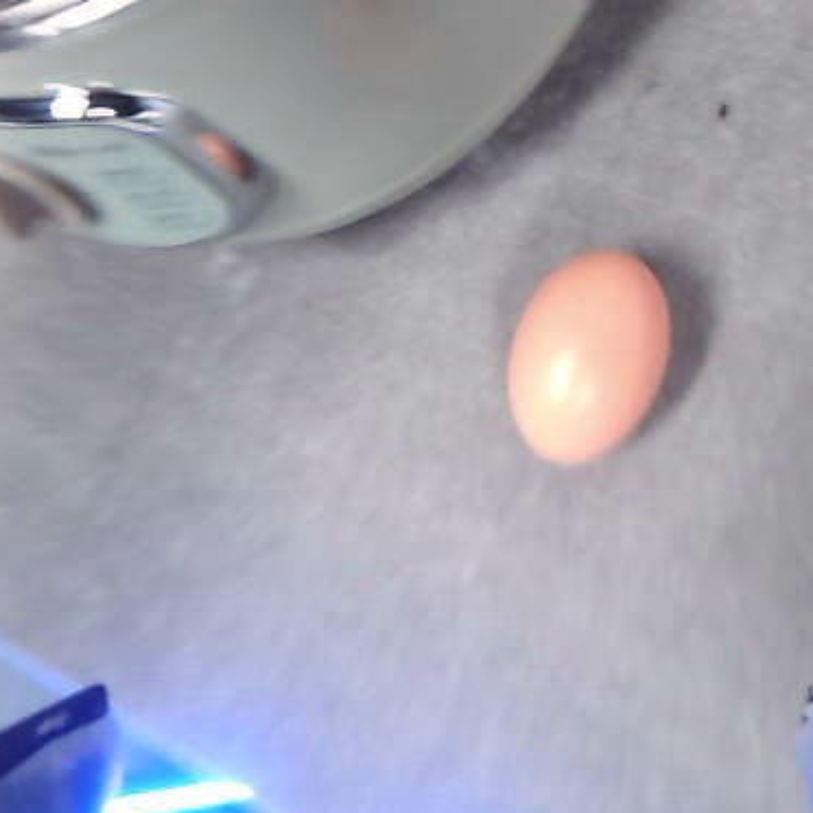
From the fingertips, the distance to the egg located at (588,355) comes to 15.2 cm.
